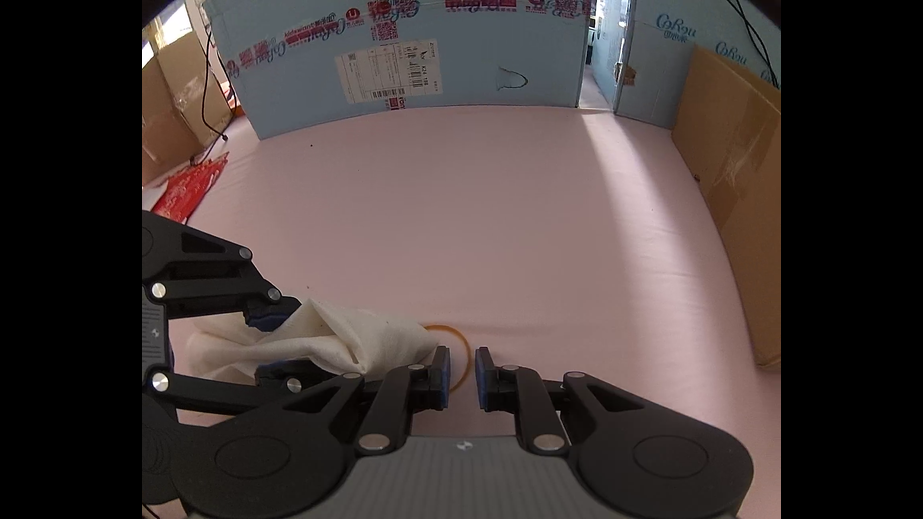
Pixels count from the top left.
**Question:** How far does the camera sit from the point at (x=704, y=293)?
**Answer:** Looks like 175 mm.

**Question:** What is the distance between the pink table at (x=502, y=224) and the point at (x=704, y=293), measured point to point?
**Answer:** Close to 171 mm.

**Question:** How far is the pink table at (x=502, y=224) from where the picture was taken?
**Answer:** It's about 220 mm away.

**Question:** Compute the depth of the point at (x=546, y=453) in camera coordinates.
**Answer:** Somewhere near 51 mm.

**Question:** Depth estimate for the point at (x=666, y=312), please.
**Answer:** It's 172 mm away.

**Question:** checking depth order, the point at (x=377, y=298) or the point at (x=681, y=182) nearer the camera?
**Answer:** the point at (x=377, y=298)

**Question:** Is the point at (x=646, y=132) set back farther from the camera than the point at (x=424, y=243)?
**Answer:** yes

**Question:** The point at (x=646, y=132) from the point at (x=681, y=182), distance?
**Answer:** About 95 mm.

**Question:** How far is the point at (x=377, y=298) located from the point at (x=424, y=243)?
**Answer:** Straight line: 52 mm.

